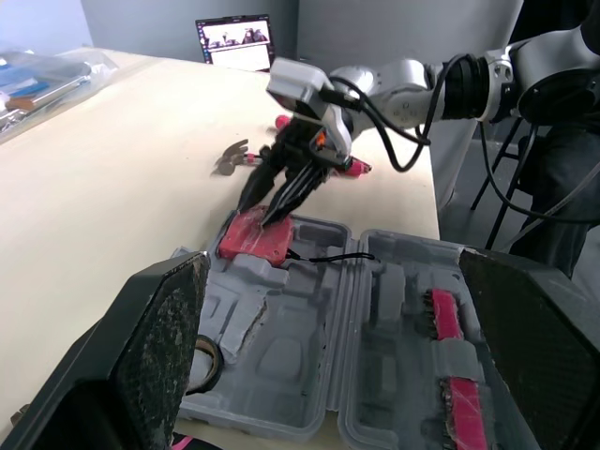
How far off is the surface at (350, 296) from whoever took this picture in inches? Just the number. 11.0
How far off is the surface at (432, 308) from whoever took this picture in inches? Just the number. 10.8
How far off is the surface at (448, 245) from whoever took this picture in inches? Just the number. 13.3
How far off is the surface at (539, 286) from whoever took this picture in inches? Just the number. 2.8
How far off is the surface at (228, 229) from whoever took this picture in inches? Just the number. 13.2
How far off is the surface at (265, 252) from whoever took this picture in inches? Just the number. 12.3
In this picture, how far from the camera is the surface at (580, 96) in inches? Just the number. 11.7
